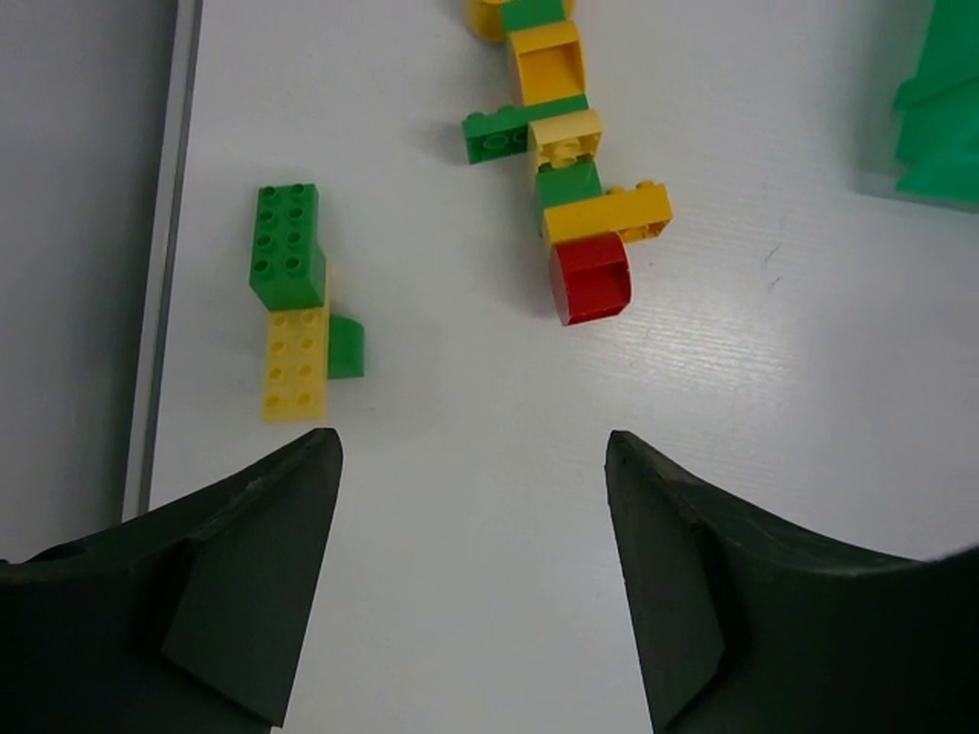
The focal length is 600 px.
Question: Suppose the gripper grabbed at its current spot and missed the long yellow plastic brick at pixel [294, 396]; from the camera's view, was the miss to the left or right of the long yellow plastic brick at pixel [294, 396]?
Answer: right

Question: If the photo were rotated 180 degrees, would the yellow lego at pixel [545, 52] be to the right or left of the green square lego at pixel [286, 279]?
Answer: left

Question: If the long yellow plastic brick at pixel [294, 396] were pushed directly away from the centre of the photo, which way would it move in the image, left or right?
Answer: left

